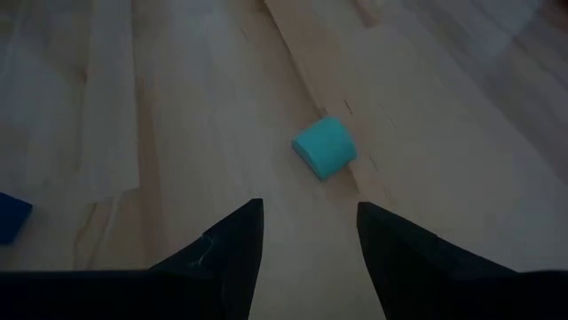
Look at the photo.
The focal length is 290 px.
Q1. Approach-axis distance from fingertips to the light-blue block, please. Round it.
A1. 8 centimeters ahead.

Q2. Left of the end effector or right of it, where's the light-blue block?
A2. Going by the photo, right.

